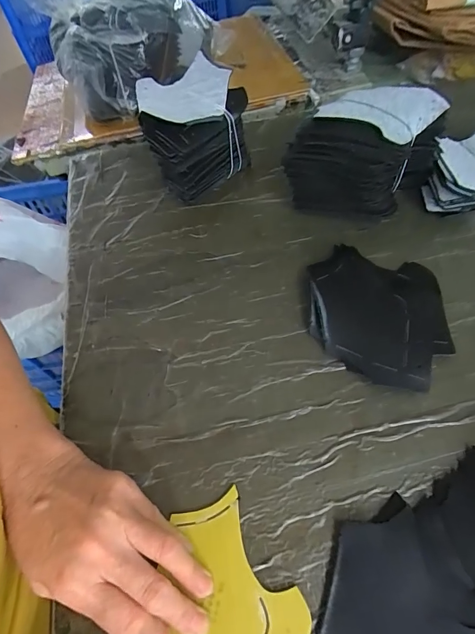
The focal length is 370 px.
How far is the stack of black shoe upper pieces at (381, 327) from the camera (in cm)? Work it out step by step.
Edge pixels: (308, 321), (447, 321)
True size ≈ 13.1 cm
Size in the image = 447 − 308 = 139 px
Depth = focal length × true size / size in the image = 370 × 13.1 / 139 = 34.9 cm
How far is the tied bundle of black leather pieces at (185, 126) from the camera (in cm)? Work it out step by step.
Edge pixels: (140, 79), (197, 197)
True size ≈ 15.7 cm
Size in the image = √((197 − 140)² + (197 − 79)²) = 131 px
Depth = focal length × true size / size in the image = 370 × 15.7 / 131 = 44.3 cm
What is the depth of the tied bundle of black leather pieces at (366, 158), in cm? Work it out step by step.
Edge pixels: (283, 157), (435, 157)
True size ≈ 16.8 cm
Size in the image = 435 − 283 = 152 px
Depth = focal length × true size / size in the image = 370 × 16.8 / 152 = 40.9 cm
